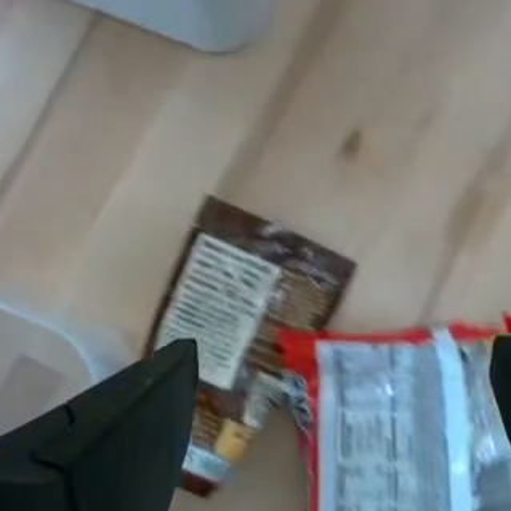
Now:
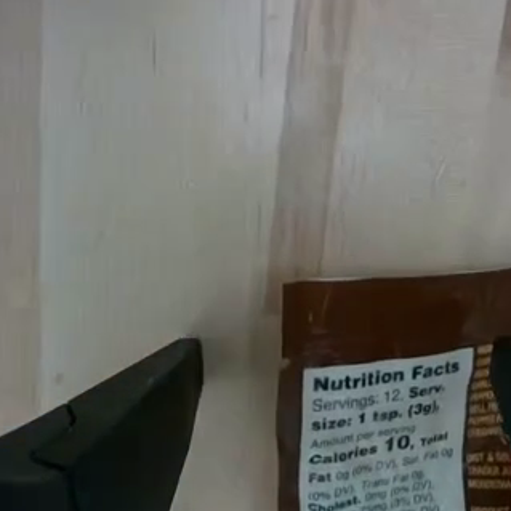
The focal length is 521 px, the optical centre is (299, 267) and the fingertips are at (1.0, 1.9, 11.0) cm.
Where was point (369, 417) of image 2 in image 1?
[220, 271]
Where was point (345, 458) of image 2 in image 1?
[203, 286]
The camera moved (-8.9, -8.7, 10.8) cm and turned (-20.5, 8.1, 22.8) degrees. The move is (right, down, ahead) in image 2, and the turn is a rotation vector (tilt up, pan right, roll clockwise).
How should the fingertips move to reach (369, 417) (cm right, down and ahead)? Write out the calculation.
In image 1: (220, 271)
Lens distortion: small
With the camera's turn undone = (220, 271) rotated by (20.5, -8.1, -22.8) degrees = (107, 129)
Shift in y = 129 - 417 = -288 px
Pixels from centre = 129 - 267 = -138 px
Depth = (focal length × move down - pixels from centre × move ahead) / shift = (521 × (-8.7) - (-138) × 10.8) / (-288) = (-4532.7 - (-1490.4)) / (-288) = -3042.3 / (-288) = 10.6 cm
Right of the camera = (x - centre x) × depth / focal length = (369 - 299) × 10.6 / 521 = 1.4 cm
Down from the camera = (y - centre y) × depth / focal length = (417 - 267) × 10.6 / 521 = 3.1 cm
Offset = (right, down, depth) - fingertips = (1.4, 3.1, 10.6) - (1.0, 1.9, 11.0) = (0.4, 1.2, -0.4) cm
Between the fingers? yes
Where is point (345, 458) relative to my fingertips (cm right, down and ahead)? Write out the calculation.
In image 1: (203, 286)
Lens distortion: small
With the camera's turn undone = (203, 286) rotated by (20.5, -8.1, -22.8) degrees = (98, 151)
Shift in y = 151 - 458 = -307 px
Pixels from centre = 151 - 267 = -116 px
Depth = (focal length × move down - pixels from centre × move ahead) / shift = (521 × (-8.7) - (-116) × 10.8) / (-307) = (-4532.7 - (-1252.8)) / (-307) = -3279.9 / (-307) = 10.7 cm
Right of the camera = (x - centre x) × depth / focal length = (345 - 299) × 10.7 / 521 = 0.9 cm
Down from the camera = (y - centre y) × depth / focal length = (458 - 267) × 10.7 / 521 = 3.9 cm
Offset = (right, down, depth) - fingertips = (0.9, 3.9, 10.7) - (1.0, 1.9, 11.0) = (-0.1, 2.0, -0.3) cm
Between the fingers? no
